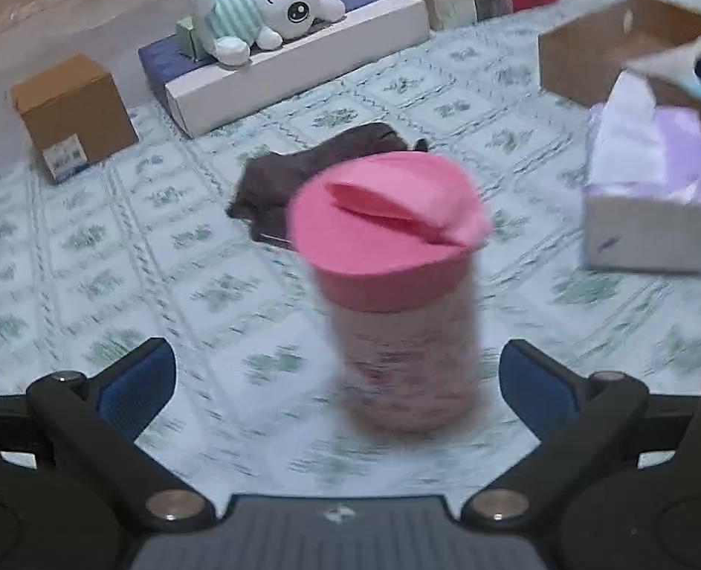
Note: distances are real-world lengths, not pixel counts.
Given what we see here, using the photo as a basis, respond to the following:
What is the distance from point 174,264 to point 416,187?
10.96 inches

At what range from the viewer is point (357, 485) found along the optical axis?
291 millimetres

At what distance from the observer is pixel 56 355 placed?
392mm

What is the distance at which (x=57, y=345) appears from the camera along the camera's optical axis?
40.0cm

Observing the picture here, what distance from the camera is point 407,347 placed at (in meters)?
0.26

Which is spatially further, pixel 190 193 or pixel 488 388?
pixel 190 193

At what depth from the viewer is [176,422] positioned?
0.34m

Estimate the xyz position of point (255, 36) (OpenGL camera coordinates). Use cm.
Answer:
(-11.2, 29.0, -59.9)

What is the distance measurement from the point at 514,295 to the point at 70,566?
349 mm

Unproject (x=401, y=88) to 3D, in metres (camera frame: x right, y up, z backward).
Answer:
(0.059, 0.221, -0.601)

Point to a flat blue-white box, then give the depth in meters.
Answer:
(294, 60), 0.616 meters

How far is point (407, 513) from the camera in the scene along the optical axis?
0.205ft

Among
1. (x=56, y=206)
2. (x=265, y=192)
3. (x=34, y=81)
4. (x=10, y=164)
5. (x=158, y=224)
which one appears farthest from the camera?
(x=10, y=164)

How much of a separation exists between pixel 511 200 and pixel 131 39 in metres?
0.88

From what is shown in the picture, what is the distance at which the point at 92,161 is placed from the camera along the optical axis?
0.60 meters

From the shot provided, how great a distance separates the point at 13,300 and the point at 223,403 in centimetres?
26.1

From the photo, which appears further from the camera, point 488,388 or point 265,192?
point 265,192

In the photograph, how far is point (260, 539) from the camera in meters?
0.06
